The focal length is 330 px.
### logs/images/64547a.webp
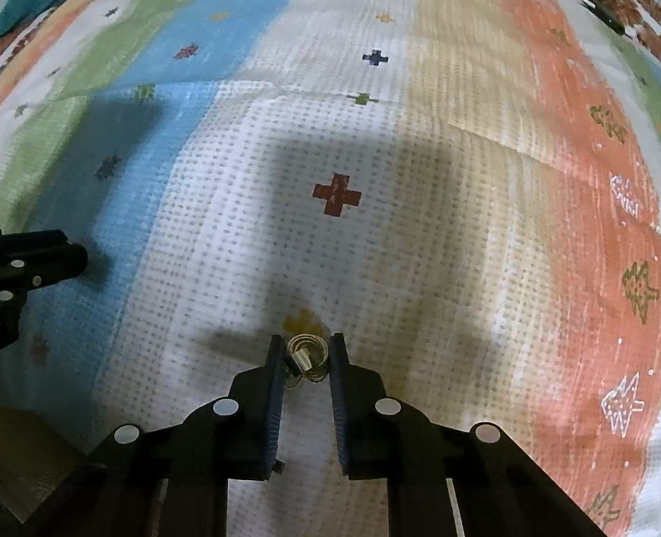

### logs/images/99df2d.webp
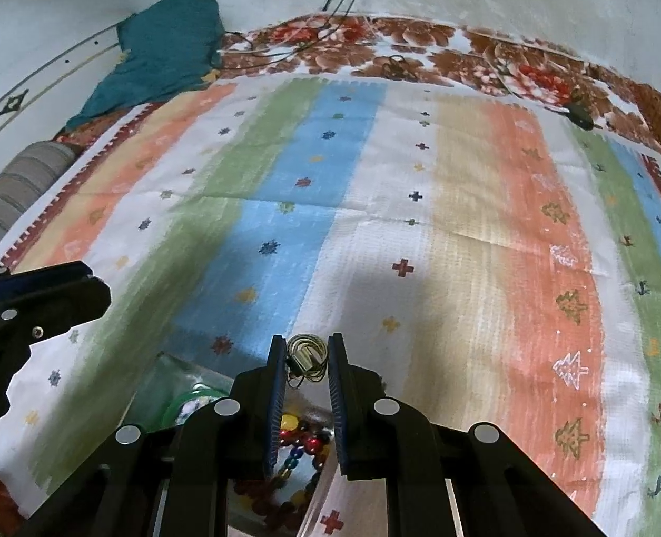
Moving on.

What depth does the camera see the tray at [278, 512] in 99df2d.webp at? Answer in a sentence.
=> Relative to the camera, the tray at [278, 512] in 99df2d.webp sits at a depth of 7.3 inches.
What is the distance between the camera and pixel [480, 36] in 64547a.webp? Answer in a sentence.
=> The depth at pixel [480, 36] in 64547a.webp is 7.4 inches.
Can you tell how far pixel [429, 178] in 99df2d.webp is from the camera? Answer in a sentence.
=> Relative to the camera, pixel [429, 178] in 99df2d.webp sits at a depth of 15.3 inches.
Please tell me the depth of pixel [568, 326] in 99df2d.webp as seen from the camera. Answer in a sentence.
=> Relative to the camera, pixel [568, 326] in 99df2d.webp sits at a depth of 10.1 inches.
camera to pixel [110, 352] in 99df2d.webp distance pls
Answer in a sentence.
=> From the lens, pixel [110, 352] in 99df2d.webp is about 10.7 inches away.
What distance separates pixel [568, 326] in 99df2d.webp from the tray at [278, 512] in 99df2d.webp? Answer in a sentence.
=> The distance separating pixel [568, 326] in 99df2d.webp and the tray at [278, 512] in 99df2d.webp is roughly 12.1 inches.
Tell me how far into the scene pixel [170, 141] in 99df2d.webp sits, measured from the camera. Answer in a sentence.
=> The distance between the lens and pixel [170, 141] in 99df2d.webp is 20.5 inches.
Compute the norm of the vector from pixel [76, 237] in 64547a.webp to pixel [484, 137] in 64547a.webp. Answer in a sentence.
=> The direct distance between pixel [76, 237] in 64547a.webp and pixel [484, 137] in 64547a.webp works out to 9.2 inches.
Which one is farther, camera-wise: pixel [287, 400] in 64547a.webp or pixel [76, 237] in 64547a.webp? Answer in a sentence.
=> Depth comparison of pixel [287, 400] in 64547a.webp and pixel [76, 237] in 64547a.webp: the farther is pixel [76, 237] in 64547a.webp.
